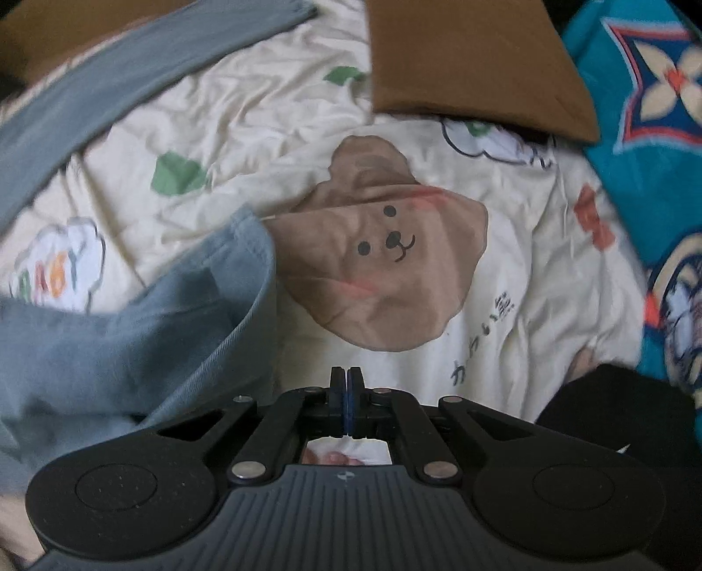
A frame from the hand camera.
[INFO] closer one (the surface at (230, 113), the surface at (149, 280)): surface at (149, 280)
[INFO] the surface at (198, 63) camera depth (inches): 11.1
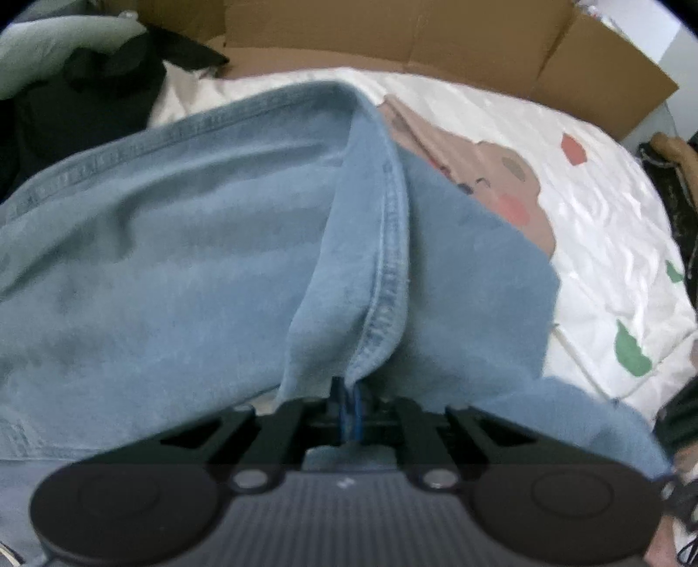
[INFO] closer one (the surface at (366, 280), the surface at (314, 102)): surface at (366, 280)
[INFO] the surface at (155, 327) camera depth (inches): 7.0
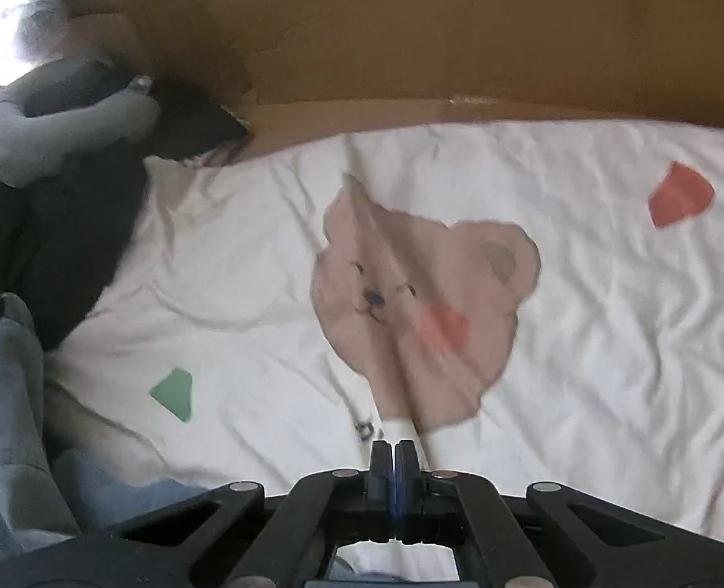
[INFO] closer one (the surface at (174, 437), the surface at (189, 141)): surface at (174, 437)
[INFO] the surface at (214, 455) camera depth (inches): 12.6
